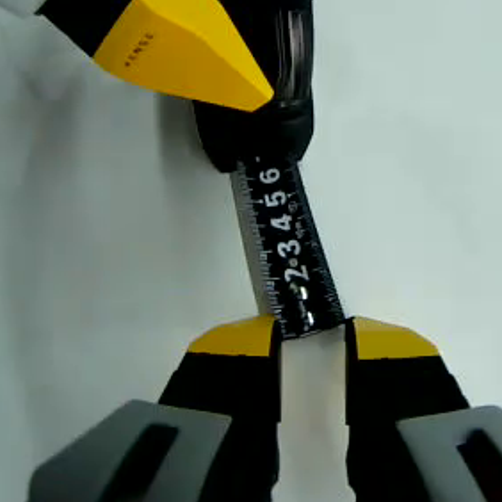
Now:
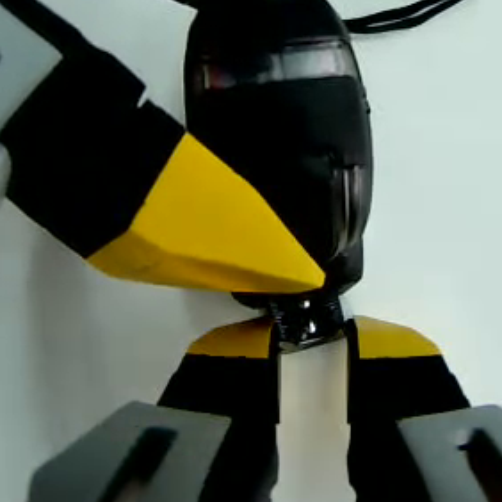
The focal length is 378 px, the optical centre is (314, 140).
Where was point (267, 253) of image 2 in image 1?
[227, 48]
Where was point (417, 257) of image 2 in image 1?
[368, 135]
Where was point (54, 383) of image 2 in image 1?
[39, 265]
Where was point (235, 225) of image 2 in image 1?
[206, 24]
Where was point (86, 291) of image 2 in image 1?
[76, 175]
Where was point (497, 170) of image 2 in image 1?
[442, 72]
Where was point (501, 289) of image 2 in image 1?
[448, 167]
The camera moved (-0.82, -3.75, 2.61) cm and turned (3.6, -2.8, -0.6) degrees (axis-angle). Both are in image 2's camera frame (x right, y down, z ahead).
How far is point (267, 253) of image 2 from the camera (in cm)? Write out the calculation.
Match in image 1: (227, 48)
Lens distortion: small
Without the rotation = (227, 48) rotated by (-3.6, 2.8, 0.6) degrees = (248, 73)
Parallax in y = 73 - 253 = -180 px
Pixels from centre = 73 - 140 = -67 px
Depth = (focal length * move down - pixels from centre * move ahead) / parallax = (378 * (-3.75) - (-67) * 2.61) / (-180) = (-1417.5 - (-174.87)) / (-180) = -1242.63 / (-180) = 6.9 cm
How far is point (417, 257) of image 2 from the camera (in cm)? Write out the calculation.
Match in image 1: (368, 135)
Lens distortion: too large to triangulate
Depth: about 14.0 cm
